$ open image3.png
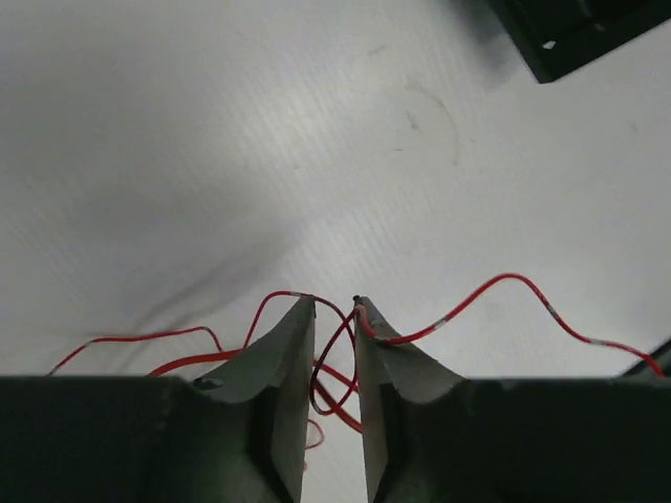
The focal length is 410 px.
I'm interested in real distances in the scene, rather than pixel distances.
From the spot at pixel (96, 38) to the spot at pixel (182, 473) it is 6 inches.
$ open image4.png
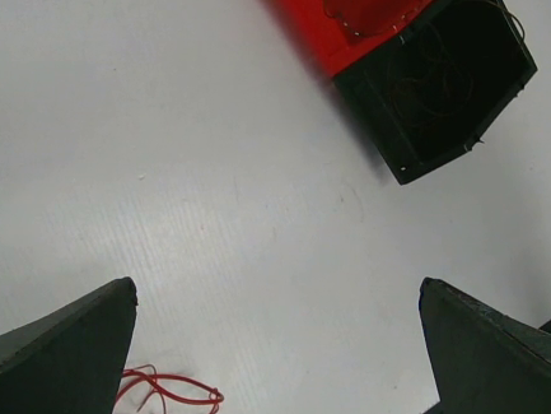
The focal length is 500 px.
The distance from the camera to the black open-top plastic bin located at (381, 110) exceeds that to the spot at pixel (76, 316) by 13 inches.
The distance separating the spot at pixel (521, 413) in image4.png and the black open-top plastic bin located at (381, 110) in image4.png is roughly 15 inches.
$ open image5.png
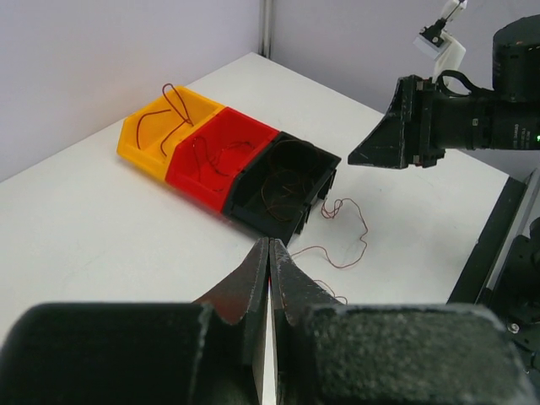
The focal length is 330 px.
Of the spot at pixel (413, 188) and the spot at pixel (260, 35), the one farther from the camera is the spot at pixel (260, 35).
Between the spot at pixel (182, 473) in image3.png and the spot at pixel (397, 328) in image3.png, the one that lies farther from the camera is the spot at pixel (397, 328) in image3.png.
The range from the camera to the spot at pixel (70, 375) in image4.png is 4 inches.
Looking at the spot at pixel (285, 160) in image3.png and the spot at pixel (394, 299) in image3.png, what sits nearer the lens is the spot at pixel (285, 160) in image3.png.
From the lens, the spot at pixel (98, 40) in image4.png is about 15 inches away.
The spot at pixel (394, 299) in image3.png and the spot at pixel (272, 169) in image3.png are 4 inches apart.
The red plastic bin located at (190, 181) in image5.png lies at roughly 21 inches from the camera.
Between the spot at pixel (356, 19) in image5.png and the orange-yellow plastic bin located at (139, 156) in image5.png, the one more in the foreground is the orange-yellow plastic bin located at (139, 156) in image5.png.
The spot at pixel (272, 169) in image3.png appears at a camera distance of 7 inches.
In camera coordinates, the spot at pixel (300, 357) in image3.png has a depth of 4 inches.
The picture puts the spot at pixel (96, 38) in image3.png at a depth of 6 inches.
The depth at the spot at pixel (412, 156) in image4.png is 18 inches.
